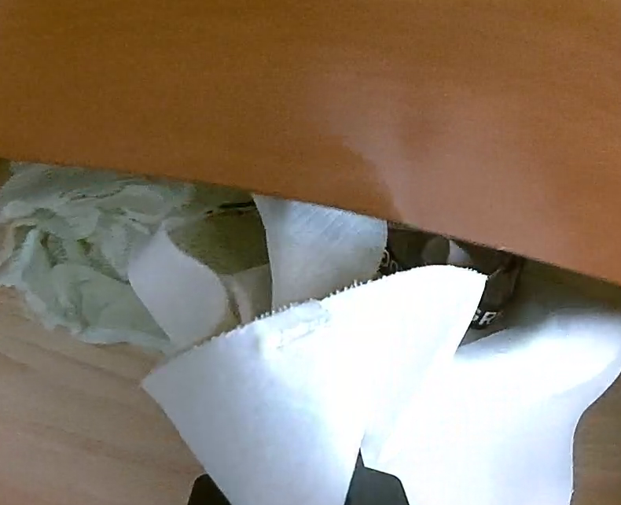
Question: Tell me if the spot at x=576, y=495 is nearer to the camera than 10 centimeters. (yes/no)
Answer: no

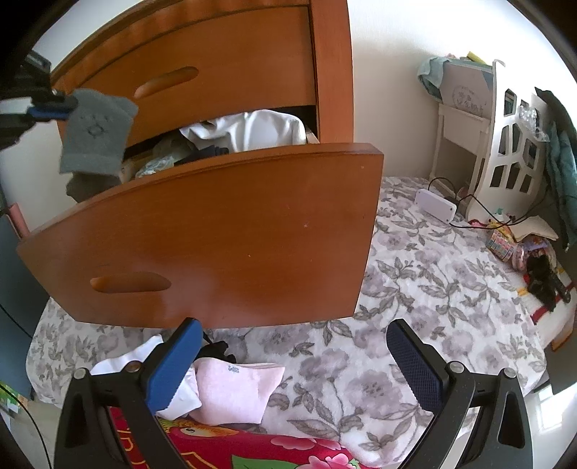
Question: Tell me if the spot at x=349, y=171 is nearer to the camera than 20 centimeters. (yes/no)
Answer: yes

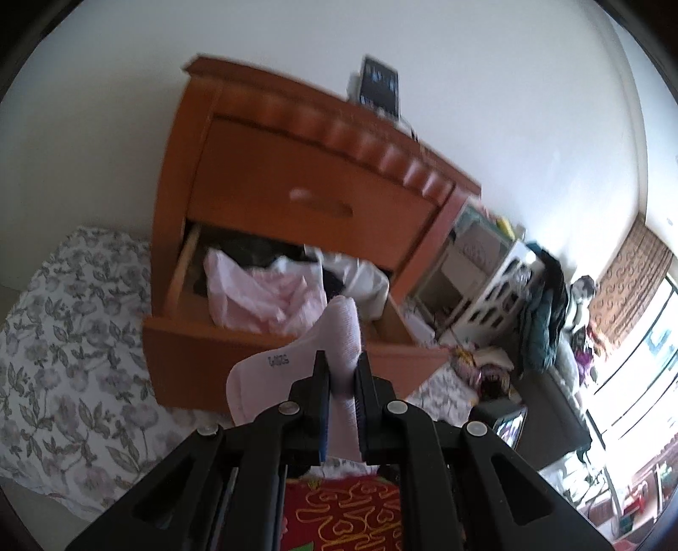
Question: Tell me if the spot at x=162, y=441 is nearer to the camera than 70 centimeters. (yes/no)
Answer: yes

